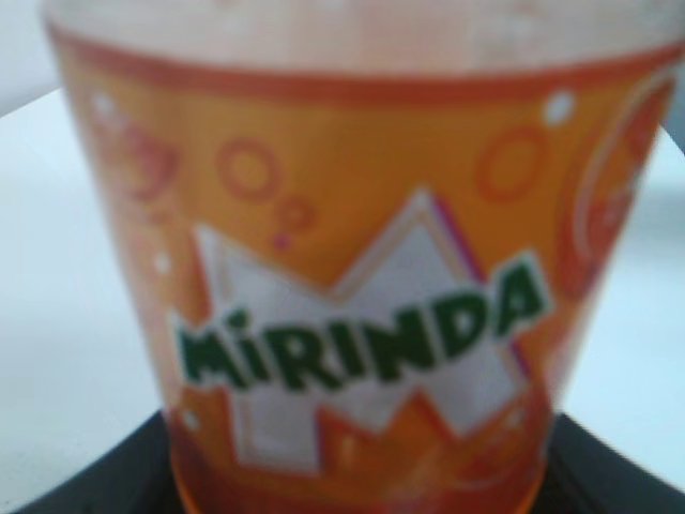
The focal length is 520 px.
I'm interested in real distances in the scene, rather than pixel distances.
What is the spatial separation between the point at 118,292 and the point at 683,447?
0.263 meters

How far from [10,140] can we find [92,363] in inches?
10.25

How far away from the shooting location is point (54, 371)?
0.237 meters

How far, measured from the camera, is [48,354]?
24.4 cm

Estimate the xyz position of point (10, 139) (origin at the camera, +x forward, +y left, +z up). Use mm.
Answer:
(413, 258, 77)

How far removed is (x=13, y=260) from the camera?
29.9cm

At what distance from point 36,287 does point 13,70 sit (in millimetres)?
220

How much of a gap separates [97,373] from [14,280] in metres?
0.093

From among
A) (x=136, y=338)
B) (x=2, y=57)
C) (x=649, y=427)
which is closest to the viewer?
(x=649, y=427)

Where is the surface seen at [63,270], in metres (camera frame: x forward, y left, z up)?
(0.291, 0.153, -0.017)

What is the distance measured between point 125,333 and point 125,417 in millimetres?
48

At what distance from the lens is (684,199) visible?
1.111ft

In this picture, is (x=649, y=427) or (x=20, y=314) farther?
(x=20, y=314)

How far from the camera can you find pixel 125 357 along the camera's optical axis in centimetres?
24.2

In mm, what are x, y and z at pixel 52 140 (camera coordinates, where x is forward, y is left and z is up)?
(410, 223, 76)

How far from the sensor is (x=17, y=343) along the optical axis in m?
0.251

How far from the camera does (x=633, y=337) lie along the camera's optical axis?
0.813ft

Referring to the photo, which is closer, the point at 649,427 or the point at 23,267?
the point at 649,427

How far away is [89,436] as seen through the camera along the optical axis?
0.210 m

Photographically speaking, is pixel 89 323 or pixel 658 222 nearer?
pixel 89 323

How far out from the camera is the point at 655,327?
0.830ft

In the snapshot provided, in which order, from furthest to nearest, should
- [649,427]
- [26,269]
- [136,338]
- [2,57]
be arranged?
[2,57] → [26,269] → [136,338] → [649,427]

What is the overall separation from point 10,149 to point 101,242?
6.27 inches
